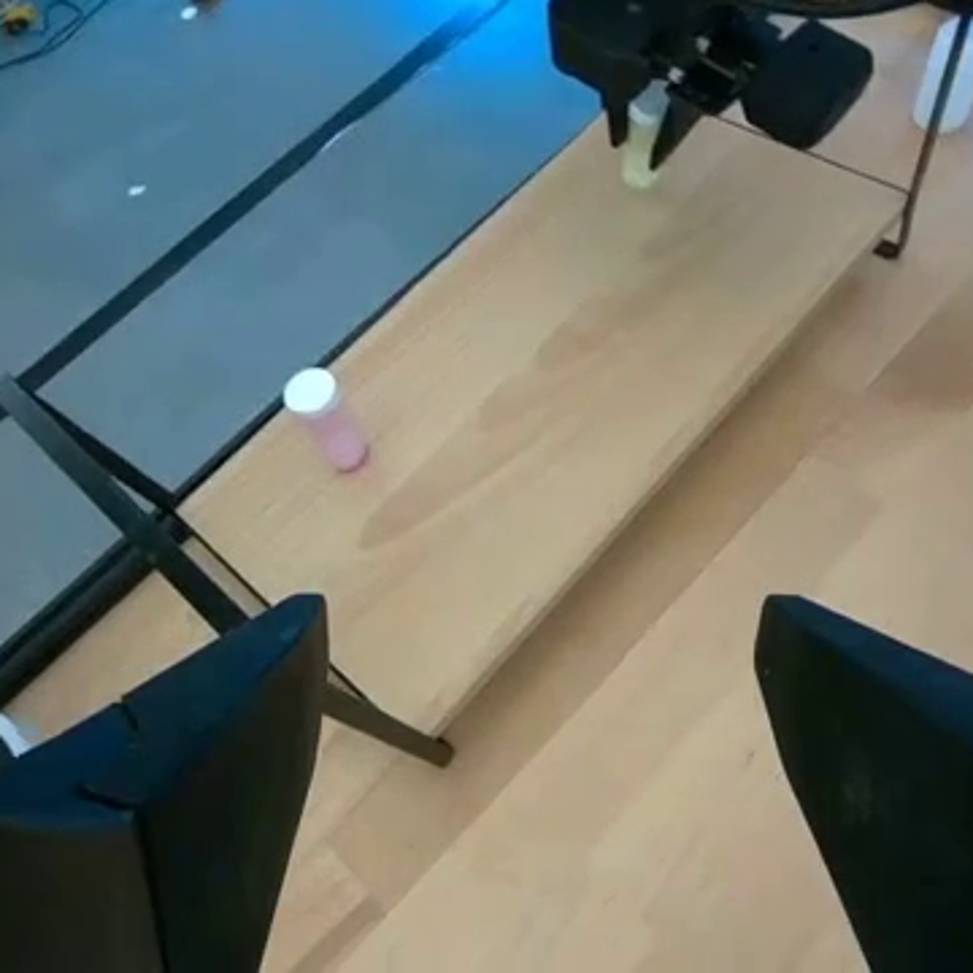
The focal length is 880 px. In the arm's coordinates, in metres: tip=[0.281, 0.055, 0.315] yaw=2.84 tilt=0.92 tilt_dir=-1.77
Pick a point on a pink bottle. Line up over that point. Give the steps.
Pink bottle: pixel (309, 393)
Where the gripper would land: (589, 936)
Offset right in the image ≈ -0.116 m
Offset up in the image ≈ 0.232 m
Image right, in the arm's axes = (cos(yaw), sin(yaw)) = (cos(2.84), sin(2.84)) = (-0.955, 0.297)
Image up, in the arm's axes = (-sin(yaw), cos(yaw)) = (-0.297, -0.955)
Move = offset right * image right + offset up * image up = -0.116 * (-0.955, 0.297) + 0.232 * (-0.297, -0.955) = (0.042, -0.256) m
Goal = tip + move = (0.281, 0.055) + (0.042, -0.256) = (0.323, -0.201) m
Length of the move = sqrt(0.042^2 + (-0.256)^2) = 0.259 m
Lined up to begin with (within 0.02 m)? 0.259 >= 0.02, so no
